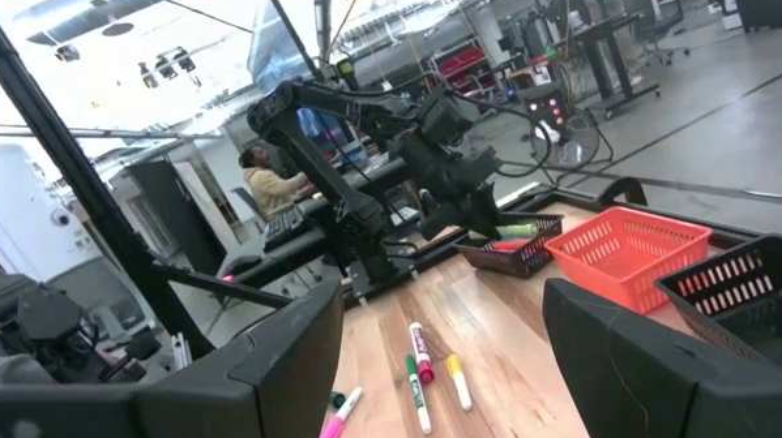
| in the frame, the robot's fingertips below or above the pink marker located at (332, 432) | above |
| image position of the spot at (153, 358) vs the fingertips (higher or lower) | lower |
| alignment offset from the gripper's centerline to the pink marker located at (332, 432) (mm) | left: 89; down: 331 |
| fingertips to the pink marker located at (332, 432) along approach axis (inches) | 10 |
